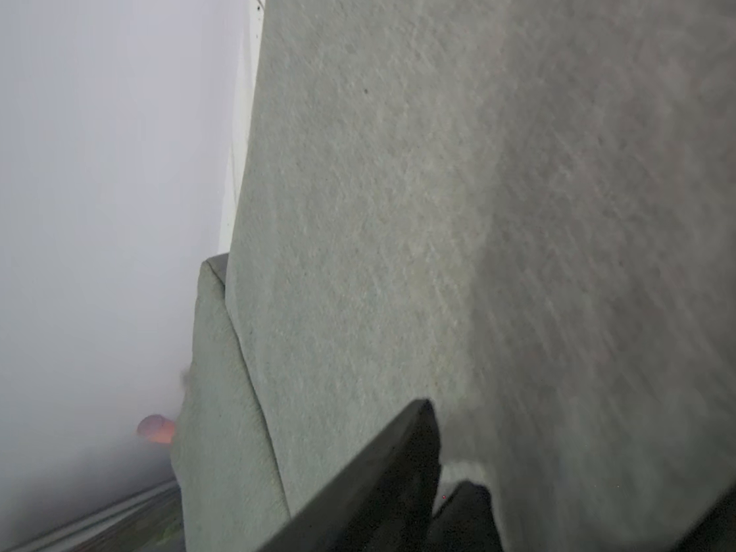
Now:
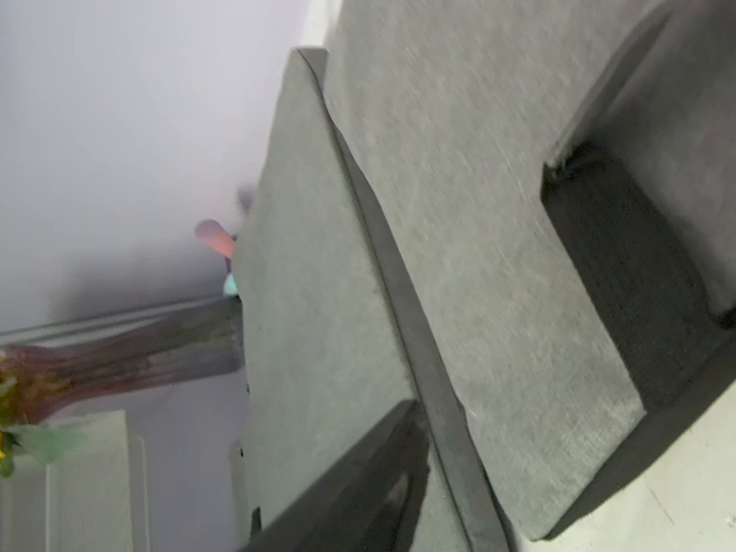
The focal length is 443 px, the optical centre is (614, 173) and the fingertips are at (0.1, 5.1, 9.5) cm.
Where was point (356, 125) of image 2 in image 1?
[250, 358]
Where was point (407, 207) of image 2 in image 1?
[295, 450]
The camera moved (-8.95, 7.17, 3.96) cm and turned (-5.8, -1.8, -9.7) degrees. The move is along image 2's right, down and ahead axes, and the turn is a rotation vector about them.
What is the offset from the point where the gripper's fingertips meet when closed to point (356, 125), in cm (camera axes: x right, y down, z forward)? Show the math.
Match in image 1: (250, 358)
Lens distortion: small, but non-square pixels can throw off triangulation
Depth ≈ 27.6 cm
Right of the camera ≈ -16.1 cm
Down from the camera ≈ -2.8 cm
Offset = (right, down, depth) - fingertips = (-16.1, -2.8, 27.6) - (0.1, 5.1, 9.5) = (-16.2, -7.9, 18.1) cm
Would closing now pinch that exact spot? no
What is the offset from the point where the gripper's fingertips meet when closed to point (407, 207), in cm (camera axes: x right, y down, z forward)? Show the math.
Match in image 1: (295, 450)
Lens distortion: small, but non-square pixels can throw off triangulation
Depth ≈ 22.6 cm
Right of the camera = (x - centre x) × depth / focal length = (407 - 614) × 22.6 / 443 = -10.6 cm
Down from the camera = (y - centre y) × depth / focal length = (207 - 173) × 22.6 / 443 = 1.7 cm
Offset = (right, down, depth) - fingertips = (-10.6, 1.7, 22.6) - (0.1, 5.1, 9.5) = (-10.7, -3.4, 13.1) cm
Would closing now pinch that exact spot? no
